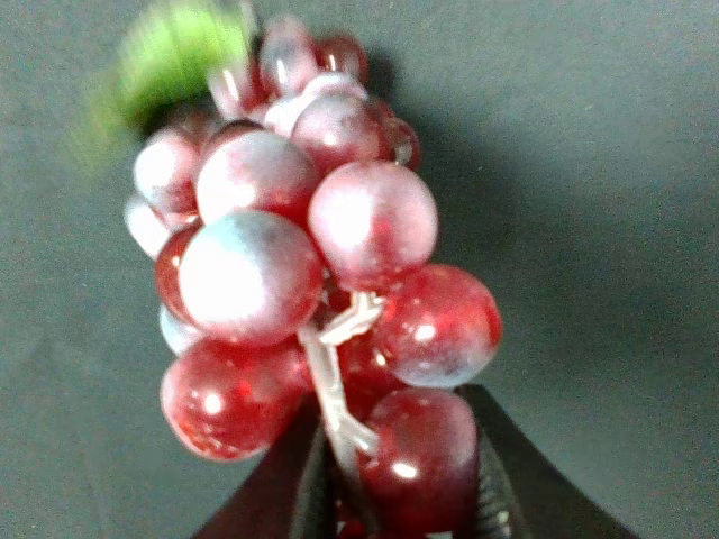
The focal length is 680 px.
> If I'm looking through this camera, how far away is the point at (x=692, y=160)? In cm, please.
Around 27.9 cm.
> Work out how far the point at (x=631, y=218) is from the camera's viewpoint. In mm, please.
Around 285 mm.
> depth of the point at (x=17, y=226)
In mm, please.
Around 275 mm.
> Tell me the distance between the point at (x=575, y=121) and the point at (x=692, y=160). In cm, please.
Around 5.1 cm.
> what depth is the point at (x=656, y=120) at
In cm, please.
Around 27.5 cm.
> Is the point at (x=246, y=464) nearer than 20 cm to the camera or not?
Nope.
